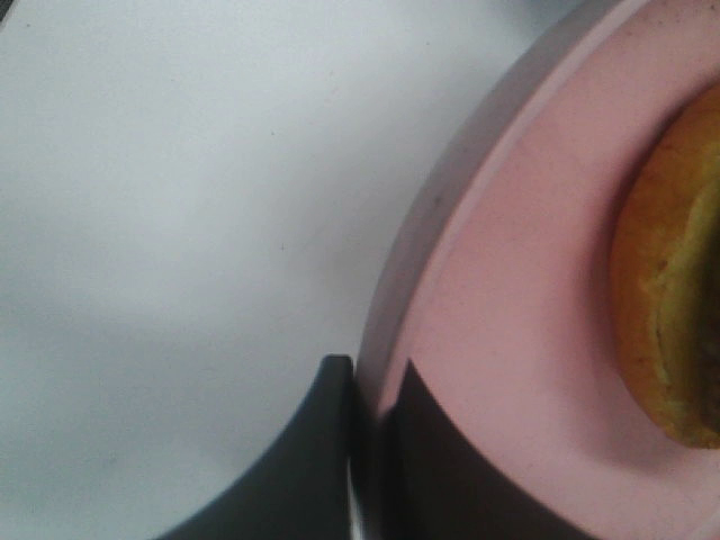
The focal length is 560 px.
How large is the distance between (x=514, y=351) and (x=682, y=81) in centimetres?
6.9

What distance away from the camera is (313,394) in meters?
0.098

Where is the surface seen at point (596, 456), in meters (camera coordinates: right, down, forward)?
(0.062, 0.054, 0.148)

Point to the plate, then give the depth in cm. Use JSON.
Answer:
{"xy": [506, 280], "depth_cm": 12.4}

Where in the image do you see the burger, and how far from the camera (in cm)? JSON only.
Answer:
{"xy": [675, 280], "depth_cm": 12.2}

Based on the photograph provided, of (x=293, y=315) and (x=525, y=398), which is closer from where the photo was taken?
(x=525, y=398)

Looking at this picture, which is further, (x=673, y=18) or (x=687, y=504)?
(x=687, y=504)

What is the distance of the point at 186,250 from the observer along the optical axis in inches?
7.10

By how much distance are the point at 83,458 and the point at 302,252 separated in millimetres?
97

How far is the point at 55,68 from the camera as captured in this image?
14.9cm

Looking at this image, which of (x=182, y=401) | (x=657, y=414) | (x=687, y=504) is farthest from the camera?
(x=182, y=401)

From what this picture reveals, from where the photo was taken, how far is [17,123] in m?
0.149

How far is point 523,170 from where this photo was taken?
115 millimetres

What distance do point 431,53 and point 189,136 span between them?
92 millimetres

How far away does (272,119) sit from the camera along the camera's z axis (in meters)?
0.179

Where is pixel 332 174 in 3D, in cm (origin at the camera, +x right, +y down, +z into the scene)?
(-1.0, -2.6, 19.6)

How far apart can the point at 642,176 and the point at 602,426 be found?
0.066m

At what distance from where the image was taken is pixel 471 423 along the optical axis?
0.129 meters

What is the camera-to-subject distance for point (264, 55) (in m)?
0.173
